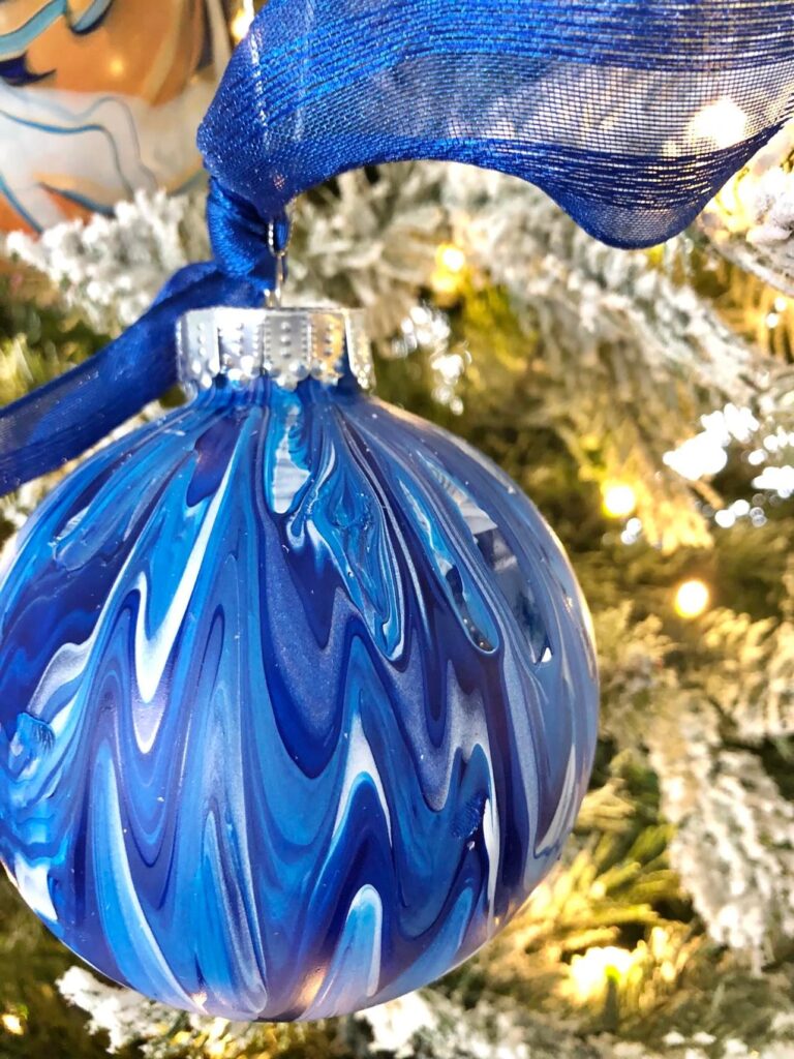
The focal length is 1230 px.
**Question:** Planning a pinch grasp on the ribbon knot located at (245, 237): how wide is it? No need to be exact.
**Answer:** approximately 1 centimeter

**Question:** Depth to the ribbon knot located at (245, 237), please. No need to be exact.
**Answer:** approximately 17 centimeters

